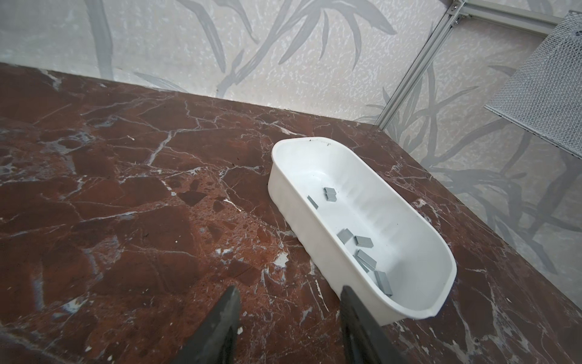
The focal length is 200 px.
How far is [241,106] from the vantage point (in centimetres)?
46.5

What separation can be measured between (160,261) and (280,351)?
13.1cm

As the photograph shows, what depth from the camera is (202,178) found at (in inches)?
11.01

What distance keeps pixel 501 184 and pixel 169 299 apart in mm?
754

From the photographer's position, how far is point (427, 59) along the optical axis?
655 mm

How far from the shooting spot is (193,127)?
0.350 meters

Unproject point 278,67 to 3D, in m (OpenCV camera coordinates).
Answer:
(-0.028, -0.264, 0.509)

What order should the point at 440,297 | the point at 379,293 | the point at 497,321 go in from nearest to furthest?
the point at 379,293
the point at 440,297
the point at 497,321

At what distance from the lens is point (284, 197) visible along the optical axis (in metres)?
0.259

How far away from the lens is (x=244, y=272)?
0.212 metres

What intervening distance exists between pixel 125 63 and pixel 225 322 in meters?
0.491

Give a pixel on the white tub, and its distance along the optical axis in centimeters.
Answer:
(409, 246), 29.1 centimeters

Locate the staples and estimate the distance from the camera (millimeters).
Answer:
(363, 241), 293 millimeters

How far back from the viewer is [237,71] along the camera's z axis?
475mm

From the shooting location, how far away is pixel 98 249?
0.592ft

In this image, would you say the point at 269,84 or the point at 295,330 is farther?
the point at 269,84

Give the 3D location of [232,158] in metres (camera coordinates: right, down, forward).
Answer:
(-0.094, -0.033, 0.330)

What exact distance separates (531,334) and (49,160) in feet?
2.164

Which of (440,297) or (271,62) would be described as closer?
(440,297)
